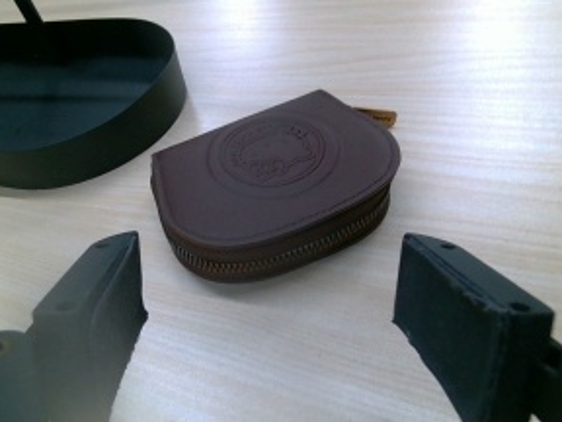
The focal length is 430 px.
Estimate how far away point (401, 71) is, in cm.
26.2
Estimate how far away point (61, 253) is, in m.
0.216
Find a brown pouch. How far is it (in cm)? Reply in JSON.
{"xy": [270, 188], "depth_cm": 18.0}
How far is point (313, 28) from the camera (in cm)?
31.9
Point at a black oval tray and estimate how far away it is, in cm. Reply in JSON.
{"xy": [20, 106], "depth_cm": 32.2}
